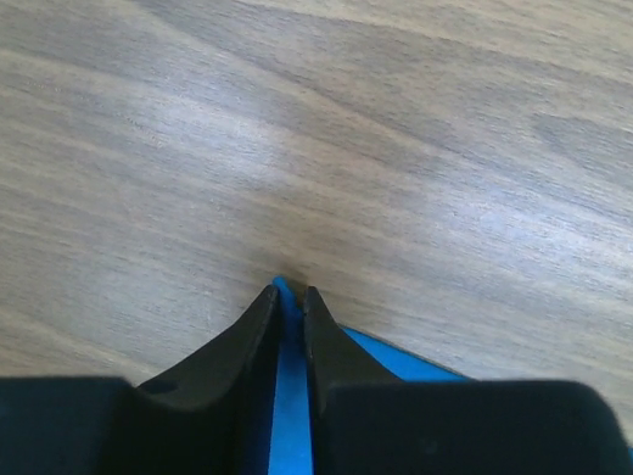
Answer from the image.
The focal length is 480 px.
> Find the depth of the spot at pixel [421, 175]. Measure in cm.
Roughly 14.5 cm.
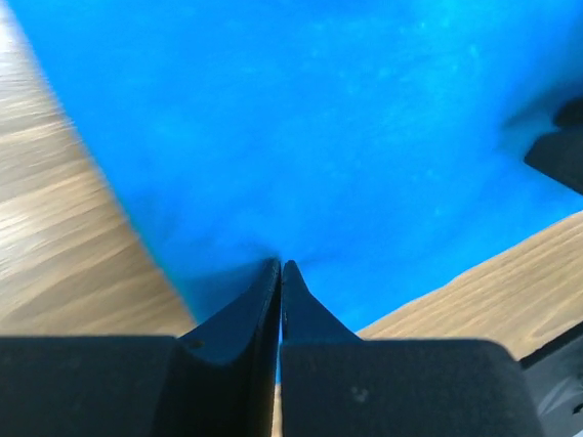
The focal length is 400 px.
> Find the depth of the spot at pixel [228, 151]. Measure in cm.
Roughly 12.9 cm.
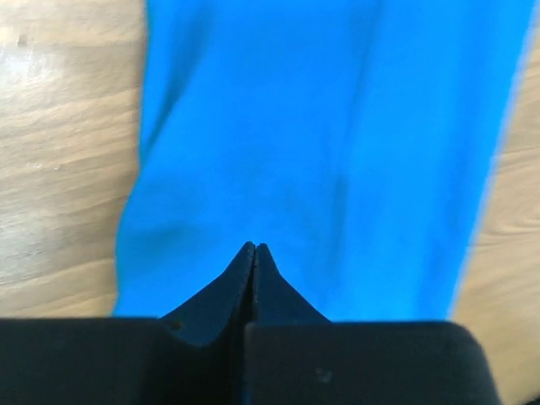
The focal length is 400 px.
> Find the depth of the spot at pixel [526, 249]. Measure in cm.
Roughly 27.8 cm.
